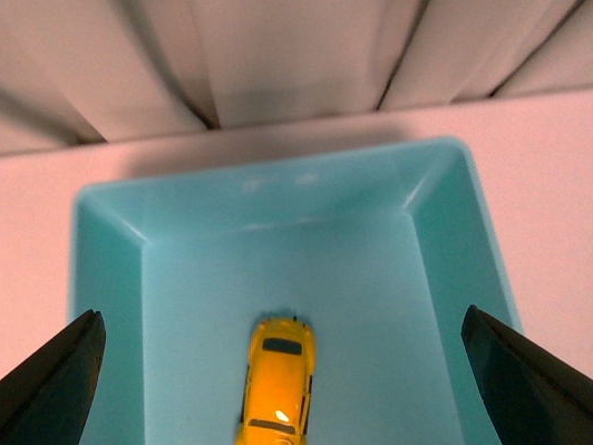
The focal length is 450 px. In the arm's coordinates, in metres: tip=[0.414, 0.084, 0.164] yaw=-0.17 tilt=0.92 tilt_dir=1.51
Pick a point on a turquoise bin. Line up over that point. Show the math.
Turquoise bin: pixel (368, 244)
Spot straight below the gripper: (287, 373)
Offset right in the picture ≈ 0.066 m
Offset up in the picture ≈ 0.101 m
Picture right, in the arm's axes = (cos(yaw), sin(yaw)) = (cos(-0.17), sin(-0.17)) = (0.986, -0.169)
Picture up, in the arm's axes = (-sin(yaw), cos(yaw)) = (0.169, 0.986)
Move = offset right * picture right + offset up * picture up = 0.066 * (0.986, -0.169) + 0.101 * (0.169, 0.986) = (0.082, 0.088) m
Target = tip + move = (0.414, 0.084) + (0.082, 0.088) = (0.496, 0.172) m
Distance to move = sqrt(0.082^2 + 0.088^2) = 0.120 m
Already lined up (within 0.02 m)? 0.120 >= 0.02, so no
